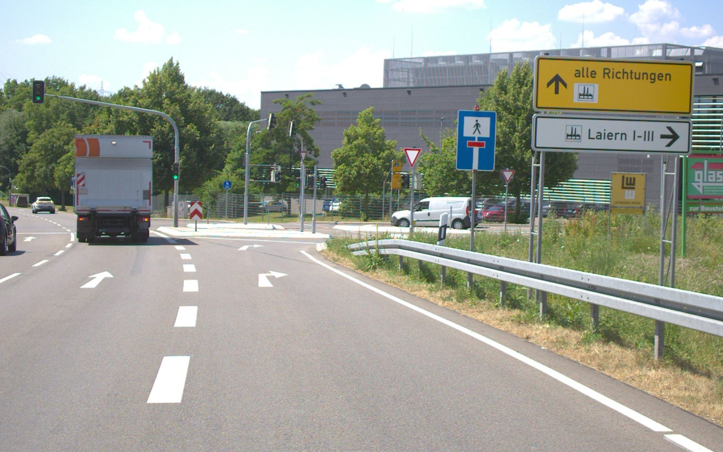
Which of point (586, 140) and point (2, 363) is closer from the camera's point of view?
point (2, 363)

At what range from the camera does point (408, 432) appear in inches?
341

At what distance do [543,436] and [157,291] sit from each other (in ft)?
44.9

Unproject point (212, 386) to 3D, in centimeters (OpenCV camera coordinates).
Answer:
(-123, 131, 1072)

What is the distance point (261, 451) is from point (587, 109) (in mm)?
11024

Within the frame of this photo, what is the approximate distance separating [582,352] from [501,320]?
11.9ft

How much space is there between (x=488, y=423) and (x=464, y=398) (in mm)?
1131

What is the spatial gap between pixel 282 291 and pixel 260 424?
495 inches

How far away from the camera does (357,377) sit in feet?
36.8

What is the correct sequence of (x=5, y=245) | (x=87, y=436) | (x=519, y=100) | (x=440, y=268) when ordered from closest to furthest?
(x=87, y=436) → (x=440, y=268) → (x=5, y=245) → (x=519, y=100)

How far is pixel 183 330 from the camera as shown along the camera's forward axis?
15180 millimetres

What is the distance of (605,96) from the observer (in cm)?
1788

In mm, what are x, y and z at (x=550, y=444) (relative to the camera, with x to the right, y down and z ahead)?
(1198, 1375, 8230)

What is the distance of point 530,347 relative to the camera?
536 inches

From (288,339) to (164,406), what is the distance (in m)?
4.58

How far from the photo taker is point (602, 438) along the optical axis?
8534 mm

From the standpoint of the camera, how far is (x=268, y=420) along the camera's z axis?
908 cm

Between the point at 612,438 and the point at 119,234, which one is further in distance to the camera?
the point at 119,234

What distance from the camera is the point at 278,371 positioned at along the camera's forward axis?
38.2 ft

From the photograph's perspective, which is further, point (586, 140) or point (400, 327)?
point (586, 140)

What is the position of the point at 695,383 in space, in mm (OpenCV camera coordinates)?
(2783, 1301, 10851)

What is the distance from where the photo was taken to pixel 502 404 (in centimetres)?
989

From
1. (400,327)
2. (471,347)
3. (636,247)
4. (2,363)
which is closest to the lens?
(2,363)
